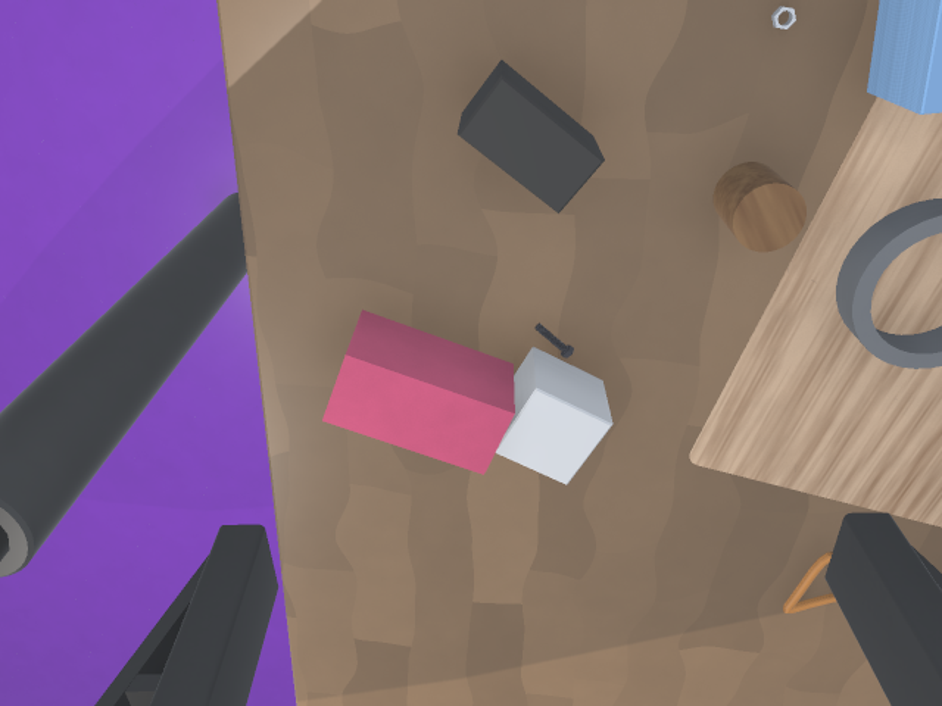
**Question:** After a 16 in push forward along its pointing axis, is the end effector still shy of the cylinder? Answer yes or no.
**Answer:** No

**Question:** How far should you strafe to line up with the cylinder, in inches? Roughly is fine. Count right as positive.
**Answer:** +5

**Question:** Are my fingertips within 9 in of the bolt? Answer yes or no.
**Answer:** No

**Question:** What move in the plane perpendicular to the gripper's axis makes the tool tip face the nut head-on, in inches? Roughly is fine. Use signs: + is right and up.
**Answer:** (+6, +2)

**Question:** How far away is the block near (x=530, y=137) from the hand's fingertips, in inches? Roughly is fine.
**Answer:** 10

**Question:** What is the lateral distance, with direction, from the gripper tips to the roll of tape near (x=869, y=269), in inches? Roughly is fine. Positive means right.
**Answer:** +8

